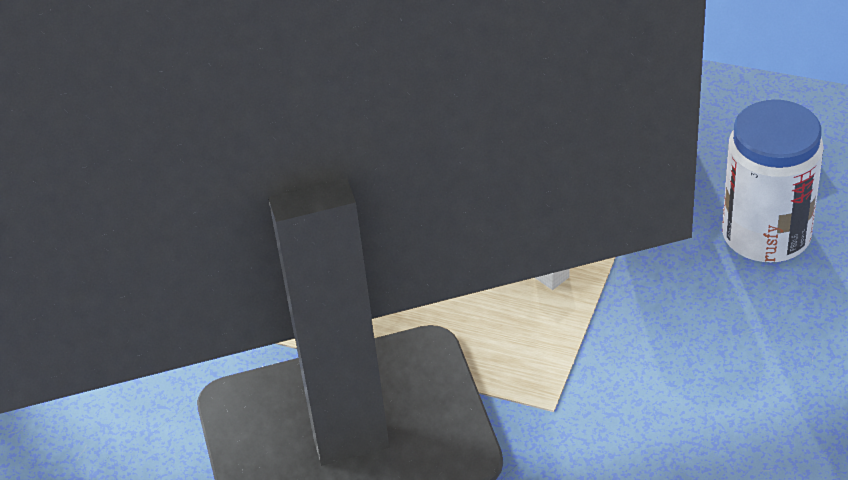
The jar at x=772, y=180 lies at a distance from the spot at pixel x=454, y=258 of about 30cm.
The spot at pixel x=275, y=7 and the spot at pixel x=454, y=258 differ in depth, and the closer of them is the spot at pixel x=275, y=7.
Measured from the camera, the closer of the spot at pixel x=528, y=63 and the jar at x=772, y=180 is the spot at pixel x=528, y=63.
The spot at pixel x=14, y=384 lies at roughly 122cm from the camera.
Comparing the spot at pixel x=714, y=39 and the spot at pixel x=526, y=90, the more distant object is the spot at pixel x=714, y=39.
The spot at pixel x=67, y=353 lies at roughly 121cm from the camera.
